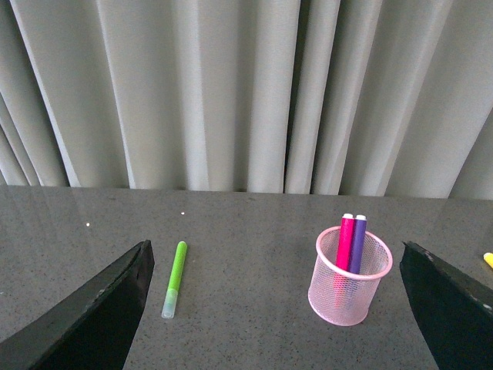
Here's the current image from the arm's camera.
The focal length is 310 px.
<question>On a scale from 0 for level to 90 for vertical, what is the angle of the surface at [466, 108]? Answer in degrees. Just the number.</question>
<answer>87</answer>
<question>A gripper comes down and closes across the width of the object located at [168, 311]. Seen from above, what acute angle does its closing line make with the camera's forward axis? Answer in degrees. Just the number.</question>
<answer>89</answer>
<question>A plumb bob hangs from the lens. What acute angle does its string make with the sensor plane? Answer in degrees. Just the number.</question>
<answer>29</answer>
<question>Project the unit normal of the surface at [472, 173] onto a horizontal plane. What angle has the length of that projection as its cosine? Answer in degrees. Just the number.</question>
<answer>3</answer>
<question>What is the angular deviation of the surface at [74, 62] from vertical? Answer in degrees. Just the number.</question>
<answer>3</answer>
